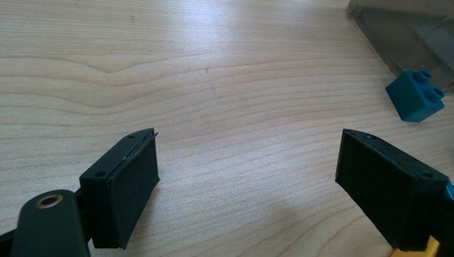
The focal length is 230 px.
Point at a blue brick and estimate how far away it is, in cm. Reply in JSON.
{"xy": [414, 96], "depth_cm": 15.6}
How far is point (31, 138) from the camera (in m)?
0.103
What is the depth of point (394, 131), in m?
0.157
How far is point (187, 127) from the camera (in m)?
0.123
